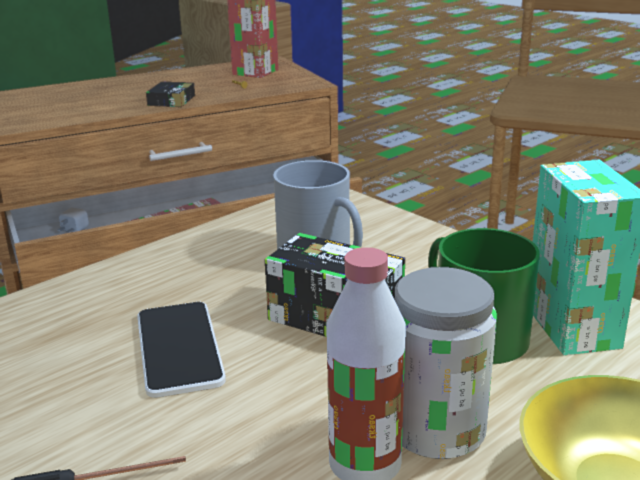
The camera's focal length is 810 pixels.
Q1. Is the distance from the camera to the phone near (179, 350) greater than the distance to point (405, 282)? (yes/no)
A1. yes

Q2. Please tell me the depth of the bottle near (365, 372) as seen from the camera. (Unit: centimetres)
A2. 57.1

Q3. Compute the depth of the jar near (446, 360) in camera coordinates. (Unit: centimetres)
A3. 59.4

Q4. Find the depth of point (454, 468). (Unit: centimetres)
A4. 63.3

